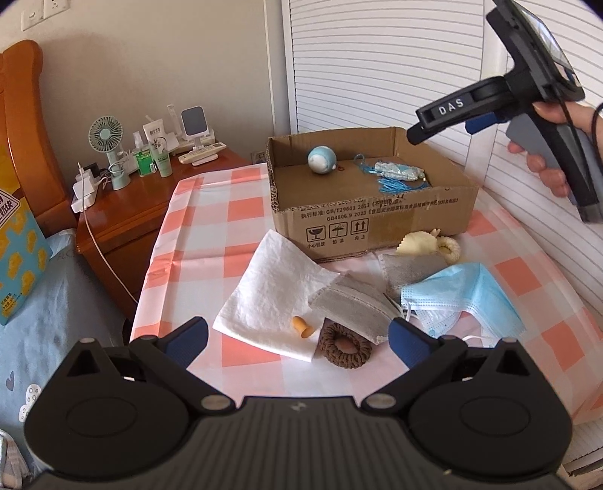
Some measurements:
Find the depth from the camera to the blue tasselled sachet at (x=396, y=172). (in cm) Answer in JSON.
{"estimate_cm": 40.2}
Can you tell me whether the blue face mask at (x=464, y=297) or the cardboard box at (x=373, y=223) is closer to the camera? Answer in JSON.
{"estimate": "blue face mask"}
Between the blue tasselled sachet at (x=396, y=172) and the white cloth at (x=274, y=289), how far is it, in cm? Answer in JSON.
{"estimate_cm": 26.8}
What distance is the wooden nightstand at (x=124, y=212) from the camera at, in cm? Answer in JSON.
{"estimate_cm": 55.4}
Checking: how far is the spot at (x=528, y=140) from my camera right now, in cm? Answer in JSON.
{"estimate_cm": 16.8}
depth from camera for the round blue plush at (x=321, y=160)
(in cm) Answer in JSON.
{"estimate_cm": 42.6}
